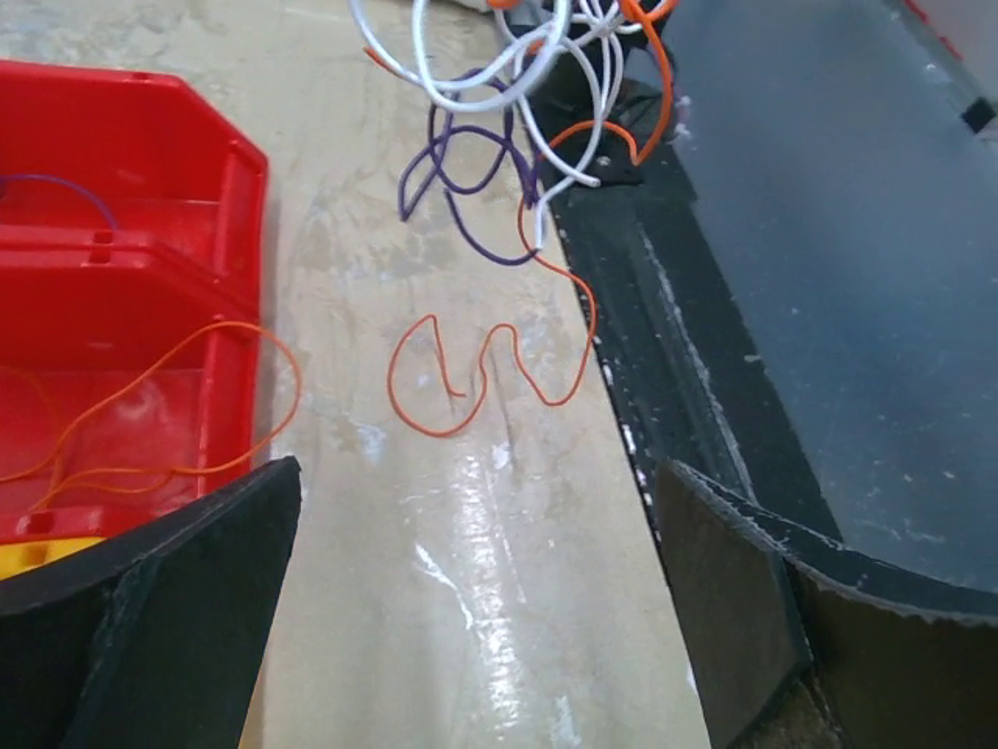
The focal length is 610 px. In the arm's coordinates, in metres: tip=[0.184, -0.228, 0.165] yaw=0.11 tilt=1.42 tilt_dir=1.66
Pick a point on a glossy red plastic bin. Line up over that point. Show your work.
Glossy red plastic bin: pixel (113, 280)
Going straight down, the gripper lands at: (428, 618)
Gap right in the picture ≈ -0.144 m
Gap up in the picture ≈ 0.110 m
Picture right, in the arm's axes = (cos(yaw), sin(yaw)) = (cos(0.11), sin(0.11)) = (0.994, 0.110)
Picture up, in the arm's axes = (-sin(yaw), cos(yaw)) = (-0.110, 0.994)
Move = gap right × picture right + gap up × picture up = -0.144 × (0.994, 0.110) + 0.110 × (-0.110, 0.994) = (-0.155, 0.093) m
Goal = tip + move = (0.184, -0.228) + (-0.155, 0.093) = (0.029, -0.135) m
Length of the move = √((-0.155)² + 0.093²) = 0.181 m
Lined up before moving (within 0.02 m)? 0.181 ≥ 0.02, so no
